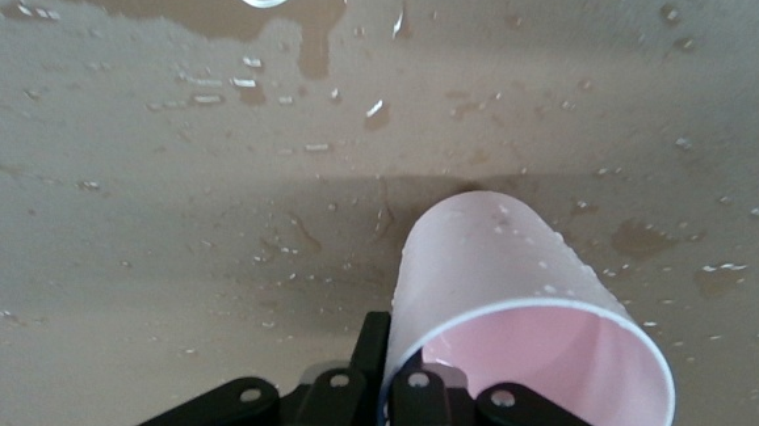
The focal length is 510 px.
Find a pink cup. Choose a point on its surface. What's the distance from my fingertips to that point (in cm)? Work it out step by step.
Where the fingertips would meet: pixel (392, 361), depth ≈ 16.4 cm
Pink cup: pixel (531, 342), depth ≈ 18.7 cm
Forward = object depth - fingertip depth = 18.7 - 16.4 = 2.3 cm
Right of the fingertips ≈ 5.0 cm
Down from the fingertips ≈ 0.2 cm
Distance = √(forward² + right² + down²) = √(2.3² + 5.0² + 0.2²) = 5.5 cm
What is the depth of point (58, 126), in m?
0.203
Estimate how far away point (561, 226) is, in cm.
21.9
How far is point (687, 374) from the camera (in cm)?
24.9
